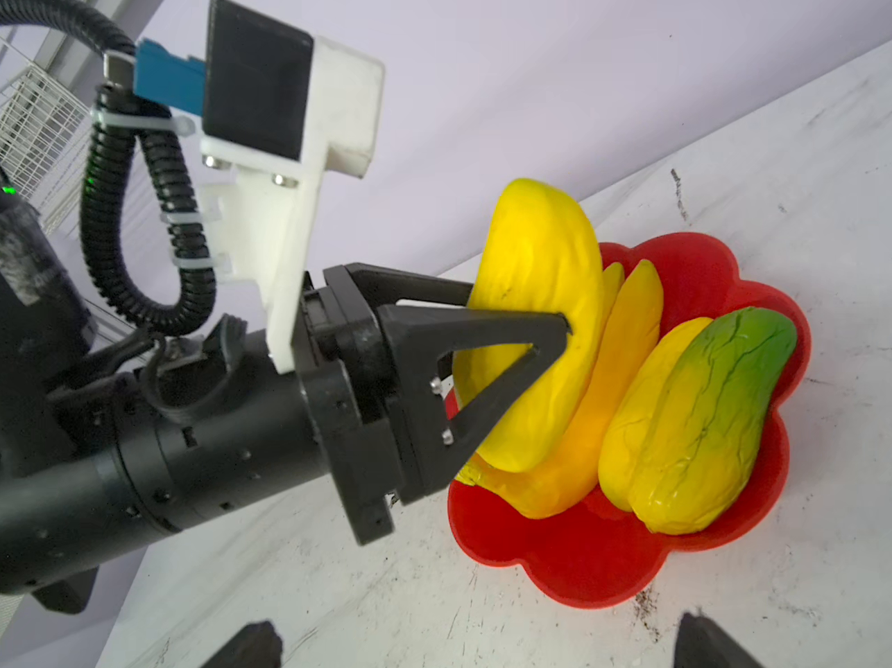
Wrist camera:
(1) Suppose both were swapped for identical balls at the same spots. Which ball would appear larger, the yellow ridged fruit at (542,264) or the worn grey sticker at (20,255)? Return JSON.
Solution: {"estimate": "the worn grey sticker"}
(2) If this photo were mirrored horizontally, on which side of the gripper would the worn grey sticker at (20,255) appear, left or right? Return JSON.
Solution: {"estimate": "right"}
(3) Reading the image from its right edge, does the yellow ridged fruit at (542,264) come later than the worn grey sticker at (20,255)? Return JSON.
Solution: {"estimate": "no"}
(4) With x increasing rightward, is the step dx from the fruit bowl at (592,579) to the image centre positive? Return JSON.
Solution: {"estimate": "no"}
